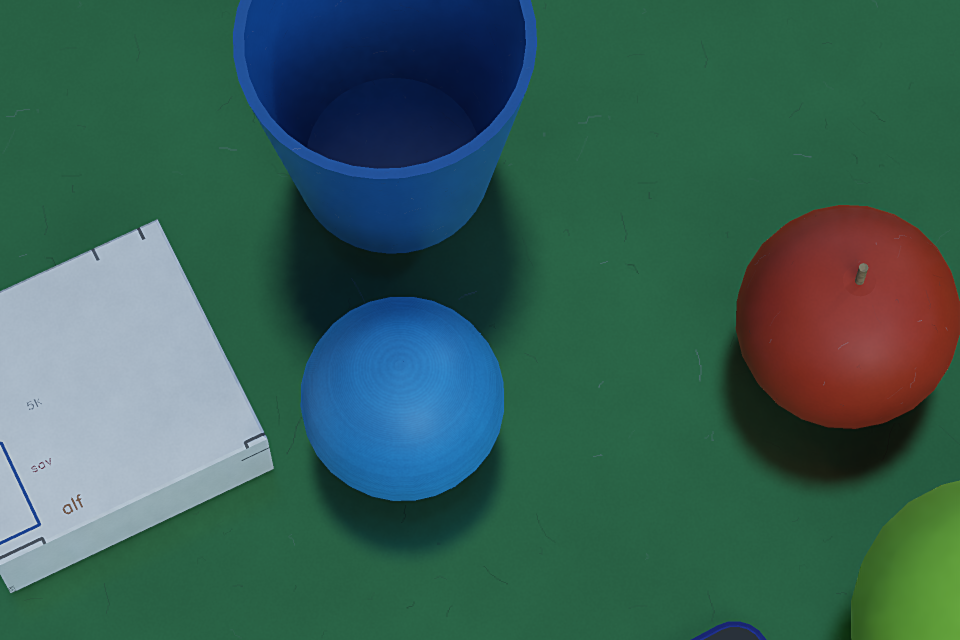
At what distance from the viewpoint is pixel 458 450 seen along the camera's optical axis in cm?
85.2

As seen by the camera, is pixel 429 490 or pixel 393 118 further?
pixel 393 118

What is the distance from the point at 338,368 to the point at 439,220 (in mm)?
63

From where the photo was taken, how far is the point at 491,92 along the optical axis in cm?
89.7

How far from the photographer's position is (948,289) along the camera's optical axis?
0.86 m

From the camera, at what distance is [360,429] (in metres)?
0.85

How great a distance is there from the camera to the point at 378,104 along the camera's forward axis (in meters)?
0.93

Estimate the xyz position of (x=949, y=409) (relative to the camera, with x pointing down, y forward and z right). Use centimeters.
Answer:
(2.6, 89.9, 13.5)

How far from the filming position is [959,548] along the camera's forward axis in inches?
32.06

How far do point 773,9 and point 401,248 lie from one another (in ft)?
0.45

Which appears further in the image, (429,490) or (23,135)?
(23,135)

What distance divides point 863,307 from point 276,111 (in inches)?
6.83

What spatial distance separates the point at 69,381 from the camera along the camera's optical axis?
2.859ft

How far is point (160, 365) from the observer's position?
2.864ft

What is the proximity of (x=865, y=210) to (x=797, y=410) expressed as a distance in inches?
2.31

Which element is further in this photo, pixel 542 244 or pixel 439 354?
pixel 542 244

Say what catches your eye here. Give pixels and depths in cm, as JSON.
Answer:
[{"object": "cup", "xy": [387, 106], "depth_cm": 92.7}]

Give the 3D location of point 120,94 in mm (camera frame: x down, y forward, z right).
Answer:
(-67, 933, -107)
